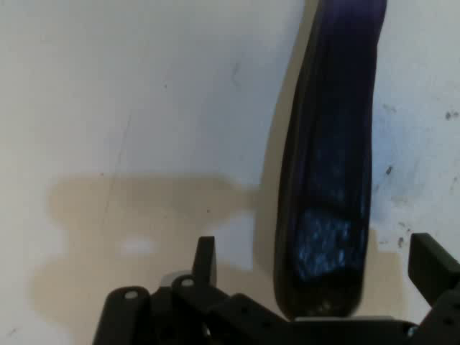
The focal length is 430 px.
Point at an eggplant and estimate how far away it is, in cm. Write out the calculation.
Pixel: (326, 170)
Endpoints: (284, 155), (370, 162)
Apparent size = √((370 - 284)² + (162 - 155)²) = 86 px
Real size ≈ 4.0 cm
Depth = focal length · real size / apparent size = 430 · 4.0 / 86 = 20.0 cm
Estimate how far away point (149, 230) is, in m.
0.228
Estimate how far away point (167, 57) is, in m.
0.225
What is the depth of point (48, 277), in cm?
23.0
